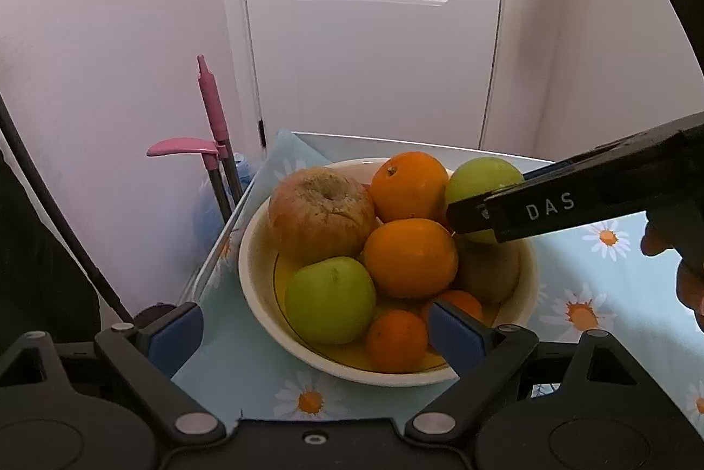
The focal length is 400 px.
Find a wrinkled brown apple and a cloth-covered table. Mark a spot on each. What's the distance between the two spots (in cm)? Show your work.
Wrinkled brown apple: at (319, 214), depth ≈ 24.4 cm
Cloth-covered table: at (591, 301), depth ≈ 25.3 cm
Offset across the image ≈ 22.1 cm
Depth offset = 25.3 − 24.4 = 0.9 cm
Distance = √(offset across the image² + depth offset²) = √(22.1² + 0.9²) = 22.1 cm
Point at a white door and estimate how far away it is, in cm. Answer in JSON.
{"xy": [364, 4], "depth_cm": 105.3}
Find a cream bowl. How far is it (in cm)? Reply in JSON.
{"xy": [262, 242], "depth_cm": 28.4}
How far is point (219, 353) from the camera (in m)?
0.241
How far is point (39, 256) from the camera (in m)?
0.418
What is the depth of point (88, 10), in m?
0.606
